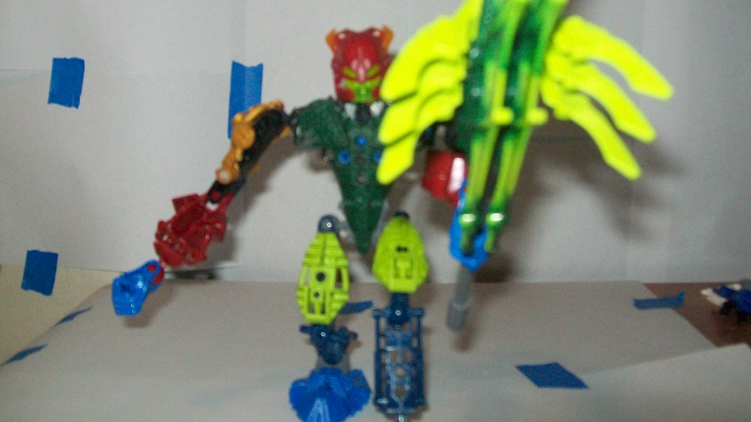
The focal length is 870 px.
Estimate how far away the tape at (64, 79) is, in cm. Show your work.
Opposite edges: (70, 57), (65, 106)
Real size ≈ 3.8 cm
Size in pixels = sqrt((70 - 65)^2 + (106 - 57)^2) = 49 px
Distance from the camera = focal length * real size / size in pixels = 870 * 3.8 / 49 = 67.5 cm
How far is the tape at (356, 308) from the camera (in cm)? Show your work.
Opposite edges: (340, 309), (373, 305)
Real size ≈ 2.3 cm
Size in pixels = sqrt((373 - 340)^2 + (309 - 305)^2) = 33 px
Distance from the camera = focal length * real size / size in pixels = 870 * 2.3 / 33 = 60.6 cm
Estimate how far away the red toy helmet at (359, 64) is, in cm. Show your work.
Opposite edges: (370, 27), (370, 103)
Real size ≈ 3.8 cm
Size in pixels = 103 - 27 = 76 px
Distance from the camera = focal length * real size / size in pixels = 870 * 3.8 / 76 = 43.5 cm
